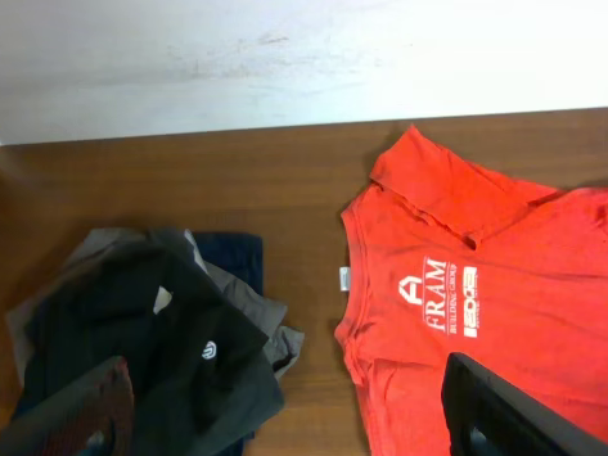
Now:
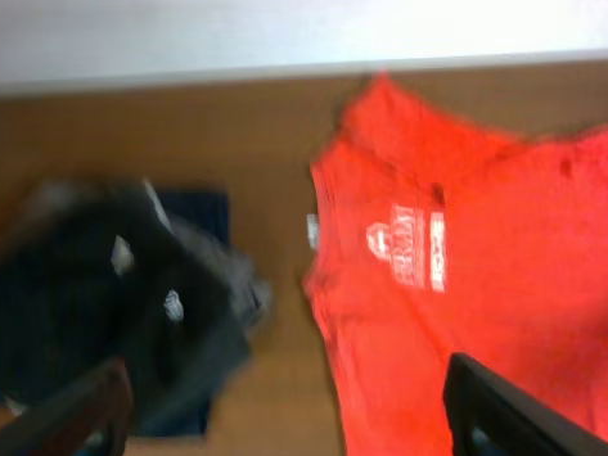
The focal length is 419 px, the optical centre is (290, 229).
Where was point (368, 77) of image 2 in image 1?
[399, 126]
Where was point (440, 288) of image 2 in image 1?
[474, 342]
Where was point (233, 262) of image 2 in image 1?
[266, 308]
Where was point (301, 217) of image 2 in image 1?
[333, 267]
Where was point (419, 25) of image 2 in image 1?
[448, 82]
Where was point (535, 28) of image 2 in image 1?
[563, 84]
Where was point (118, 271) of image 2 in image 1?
[158, 314]
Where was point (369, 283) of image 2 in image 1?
[401, 333]
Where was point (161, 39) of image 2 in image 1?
[204, 96]
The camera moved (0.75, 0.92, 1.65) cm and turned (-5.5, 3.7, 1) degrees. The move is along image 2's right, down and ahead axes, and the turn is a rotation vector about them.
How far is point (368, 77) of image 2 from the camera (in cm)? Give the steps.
Match in image 1: (399, 126)
Lens distortion: small
Corrected for the turn = (399, 126) rotated by (5.5, -3.7, -1) degrees = (371, 82)
Shift in y = 82 − 77 = 5 px, too small to triangulate
Depth by eye ≈ 64.3 cm
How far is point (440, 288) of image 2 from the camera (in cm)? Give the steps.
Match in image 1: (474, 342)
Lens distortion: small
Corrected for the turn = (474, 342) rotated by (5.5, -3.7, -1) degrees = (441, 295)
Shift in y = 295 − 288 = 7 px, too small to triangulate
Depth by eye ≈ 52.5 cm
